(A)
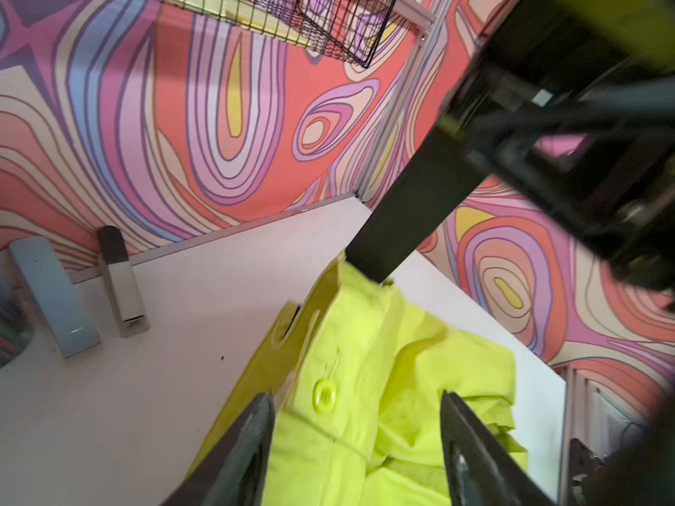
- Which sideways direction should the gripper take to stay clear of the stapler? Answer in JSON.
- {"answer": "right"}
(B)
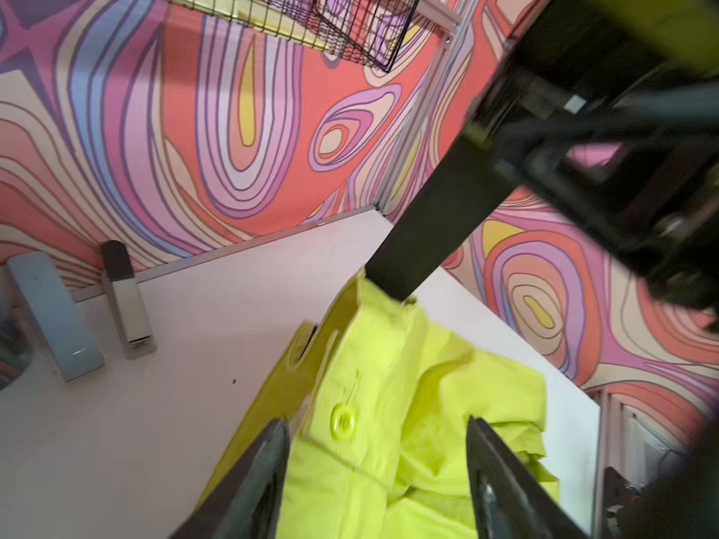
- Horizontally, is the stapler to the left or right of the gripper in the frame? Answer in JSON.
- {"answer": "left"}
